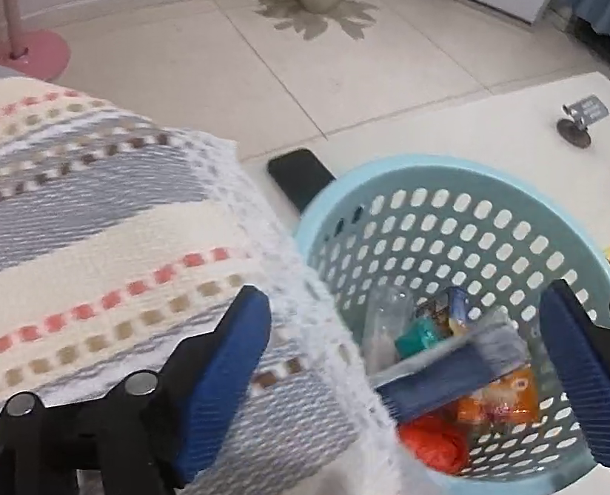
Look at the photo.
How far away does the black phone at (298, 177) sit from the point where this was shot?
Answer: 66.3 cm
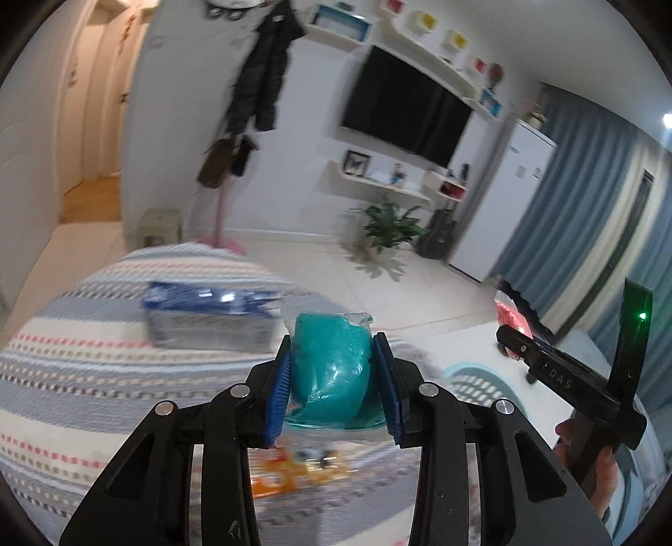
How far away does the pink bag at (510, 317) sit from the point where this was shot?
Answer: 20.6 cm
